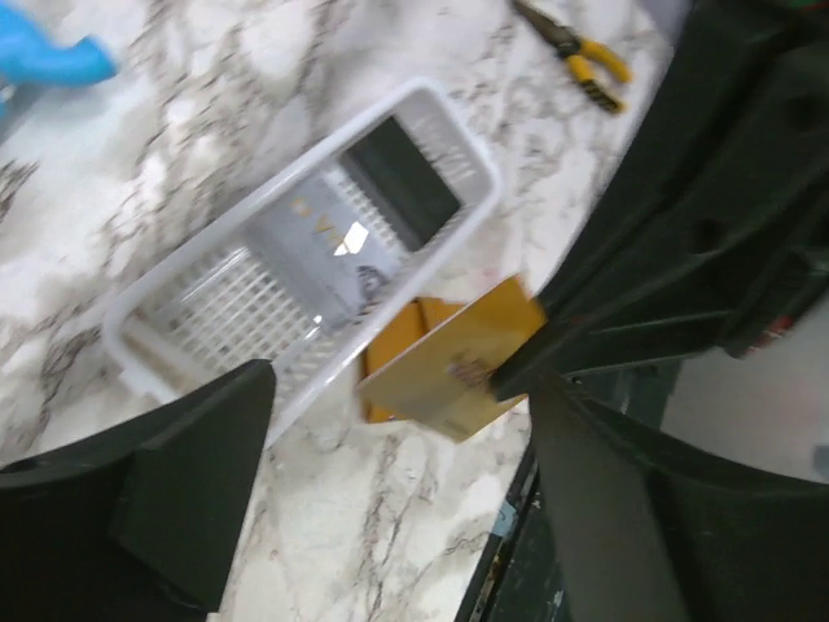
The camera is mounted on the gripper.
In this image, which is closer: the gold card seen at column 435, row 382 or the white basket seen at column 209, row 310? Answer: The gold card.
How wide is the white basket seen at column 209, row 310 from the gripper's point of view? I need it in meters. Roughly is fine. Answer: 0.11 m.
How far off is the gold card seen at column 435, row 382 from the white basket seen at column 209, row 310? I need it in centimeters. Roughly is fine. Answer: 20 cm.
